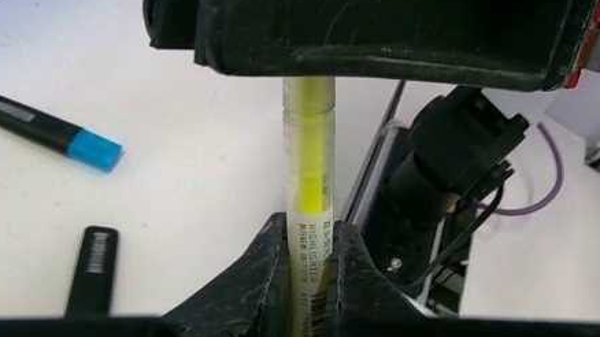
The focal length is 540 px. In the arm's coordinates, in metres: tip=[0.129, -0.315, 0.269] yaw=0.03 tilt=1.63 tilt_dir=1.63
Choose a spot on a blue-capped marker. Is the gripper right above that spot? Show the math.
Blue-capped marker: pixel (33, 125)
Where the gripper would land: (315, 232)
Error right in the image: about -0.142 m
Error up in the image: about 0.210 m
Image right, in the arm's axes = (cos(yaw), sin(yaw)) = (cos(0.03), sin(0.03)) = (1.000, 0.030)
Image up, in the arm's axes = (-sin(yaw), cos(yaw)) = (-0.030, 1.000)
Move = error right * image right + error up * image up = -0.142 * (1.000, 0.030) + 0.210 * (-0.030, 1.000) = (-0.148, 0.206) m
Target = tip + move = (0.129, -0.315) + (-0.148, 0.206) = (-0.019, -0.109) m
Length of the move = sqrt((-0.148)^2 + 0.206^2) = 0.254 m
Lined up (within 0.02 m)? 0.254 >= 0.02, so no
